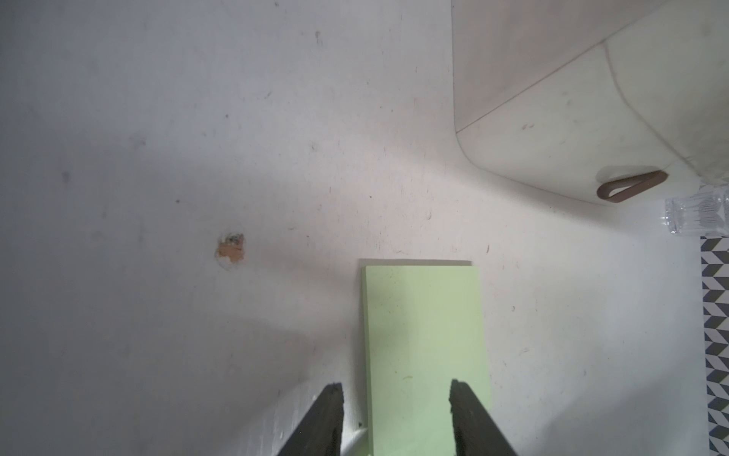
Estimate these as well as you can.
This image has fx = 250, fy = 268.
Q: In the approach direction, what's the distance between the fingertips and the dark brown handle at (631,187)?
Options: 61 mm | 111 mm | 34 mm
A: 111 mm
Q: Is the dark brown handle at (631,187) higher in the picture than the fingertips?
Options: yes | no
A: yes
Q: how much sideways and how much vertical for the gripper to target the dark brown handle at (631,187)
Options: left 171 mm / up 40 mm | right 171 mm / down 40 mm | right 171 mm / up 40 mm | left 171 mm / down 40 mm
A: right 171 mm / up 40 mm
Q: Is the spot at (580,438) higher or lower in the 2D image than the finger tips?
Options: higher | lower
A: lower
